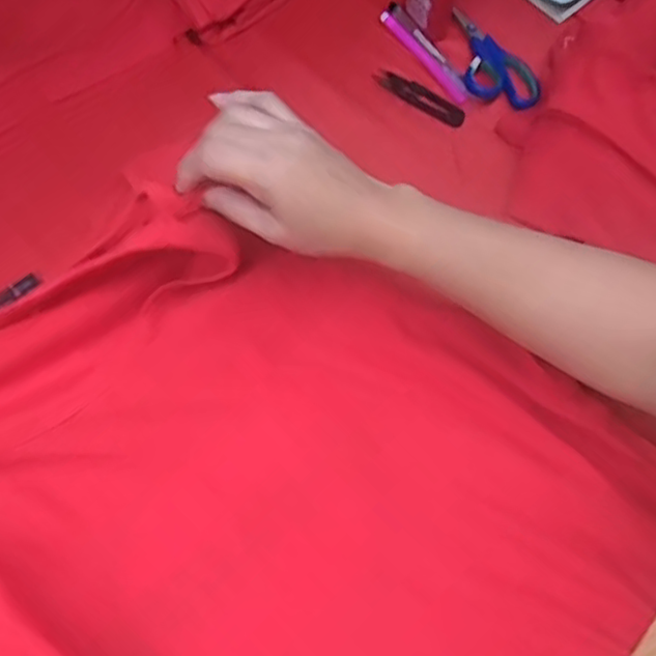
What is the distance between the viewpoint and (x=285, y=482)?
1.421ft

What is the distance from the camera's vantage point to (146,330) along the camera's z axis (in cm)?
44.4

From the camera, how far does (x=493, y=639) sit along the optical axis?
0.393 m

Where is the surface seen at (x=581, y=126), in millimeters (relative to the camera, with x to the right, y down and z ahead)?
(211, -165, 556)

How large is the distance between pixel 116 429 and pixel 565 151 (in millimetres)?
426

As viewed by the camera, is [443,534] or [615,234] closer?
[443,534]

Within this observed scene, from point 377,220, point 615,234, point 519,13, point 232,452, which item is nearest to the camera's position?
point 377,220

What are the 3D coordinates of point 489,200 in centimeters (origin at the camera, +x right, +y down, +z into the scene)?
(14.4, -11.2, 58.9)

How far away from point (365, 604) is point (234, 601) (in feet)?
0.280

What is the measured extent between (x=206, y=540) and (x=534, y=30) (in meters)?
0.616

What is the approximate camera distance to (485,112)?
629 millimetres

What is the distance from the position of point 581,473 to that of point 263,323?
0.239 meters

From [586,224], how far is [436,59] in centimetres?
22.9

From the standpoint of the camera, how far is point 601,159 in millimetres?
553

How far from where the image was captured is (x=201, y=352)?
0.449 m

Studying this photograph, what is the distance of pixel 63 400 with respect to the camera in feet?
1.366

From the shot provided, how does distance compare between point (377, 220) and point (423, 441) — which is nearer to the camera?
point (377, 220)

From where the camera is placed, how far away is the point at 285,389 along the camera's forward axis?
0.450m

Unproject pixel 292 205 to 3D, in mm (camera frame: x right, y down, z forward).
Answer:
(-21, -70, 382)

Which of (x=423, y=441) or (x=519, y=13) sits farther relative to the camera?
(x=519, y=13)

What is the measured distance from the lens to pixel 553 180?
0.566 meters

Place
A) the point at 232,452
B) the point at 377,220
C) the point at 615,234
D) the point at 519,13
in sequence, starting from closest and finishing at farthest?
1. the point at 377,220
2. the point at 232,452
3. the point at 615,234
4. the point at 519,13

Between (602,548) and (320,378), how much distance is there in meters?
0.215
